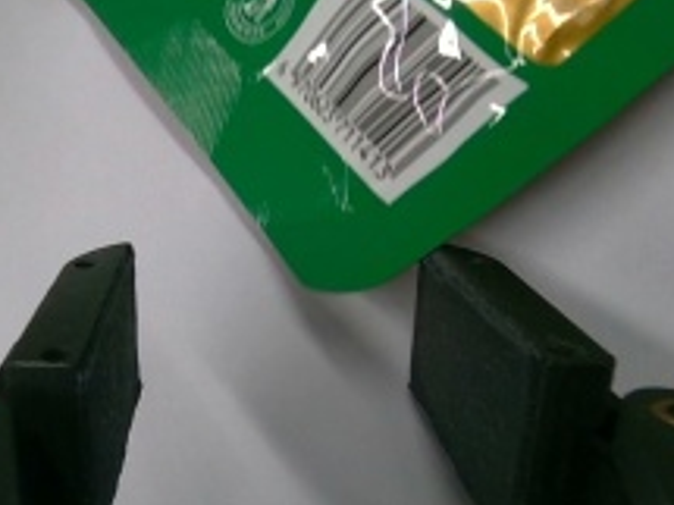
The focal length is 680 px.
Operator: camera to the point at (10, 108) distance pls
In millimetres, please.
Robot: Somewhere near 170 millimetres.
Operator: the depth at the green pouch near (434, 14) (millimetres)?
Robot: Close to 120 millimetres.
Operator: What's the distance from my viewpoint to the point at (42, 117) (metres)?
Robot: Somewhere near 0.165 metres.
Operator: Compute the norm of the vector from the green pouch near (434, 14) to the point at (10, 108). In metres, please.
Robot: My estimate is 0.115 metres.
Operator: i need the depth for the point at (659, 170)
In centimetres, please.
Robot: 11.2 centimetres from the camera.
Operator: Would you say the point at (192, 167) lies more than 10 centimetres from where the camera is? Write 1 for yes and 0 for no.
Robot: 1
